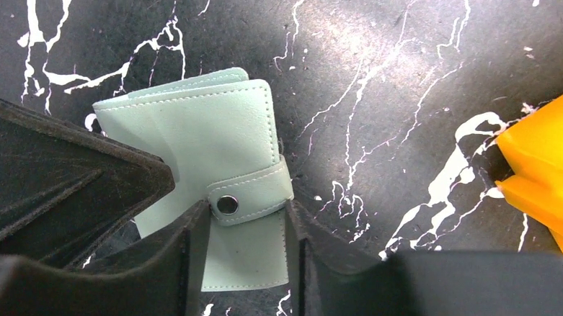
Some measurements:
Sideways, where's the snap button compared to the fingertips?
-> left: 9 mm
